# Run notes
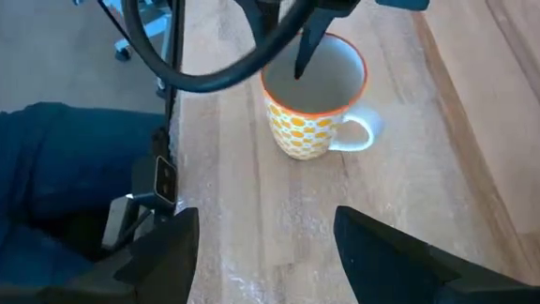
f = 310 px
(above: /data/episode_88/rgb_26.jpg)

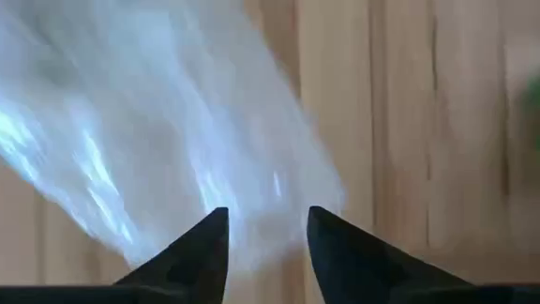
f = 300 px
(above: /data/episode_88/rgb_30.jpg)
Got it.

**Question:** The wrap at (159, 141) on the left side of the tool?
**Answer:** Yes

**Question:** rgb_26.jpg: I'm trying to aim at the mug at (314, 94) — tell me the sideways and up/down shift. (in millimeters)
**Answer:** Right 50 mm, up 25 mm

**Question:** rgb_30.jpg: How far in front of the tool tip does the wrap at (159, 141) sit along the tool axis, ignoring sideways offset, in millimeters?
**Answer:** 155 mm

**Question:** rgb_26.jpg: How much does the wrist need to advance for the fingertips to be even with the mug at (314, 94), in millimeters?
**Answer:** 175 mm

